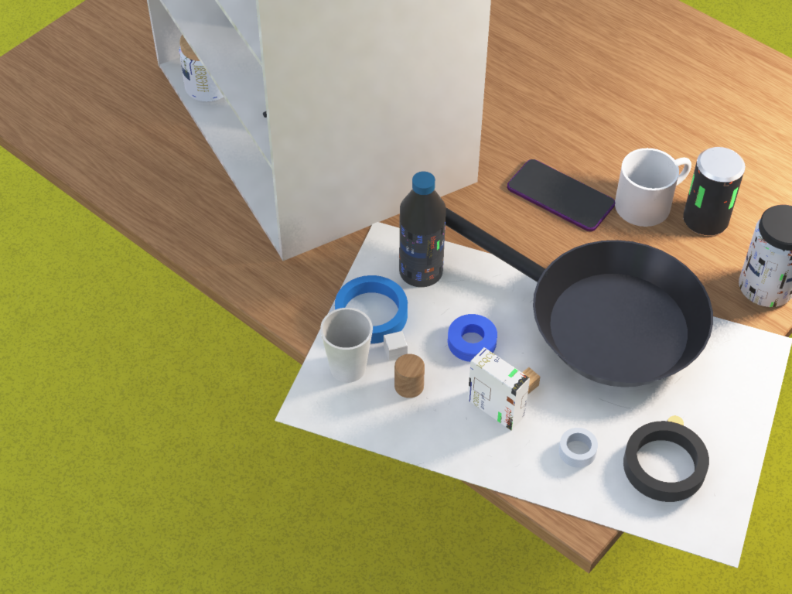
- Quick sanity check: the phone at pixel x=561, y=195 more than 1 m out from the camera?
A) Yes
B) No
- A) Yes
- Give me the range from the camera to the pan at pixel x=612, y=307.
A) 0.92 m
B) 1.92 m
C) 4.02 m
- B) 1.92 m
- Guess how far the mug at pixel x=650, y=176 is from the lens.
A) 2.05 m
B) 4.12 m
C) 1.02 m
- A) 2.05 m
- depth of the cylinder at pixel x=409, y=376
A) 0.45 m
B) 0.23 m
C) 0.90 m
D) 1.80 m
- D) 1.80 m
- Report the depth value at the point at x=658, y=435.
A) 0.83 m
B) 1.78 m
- B) 1.78 m
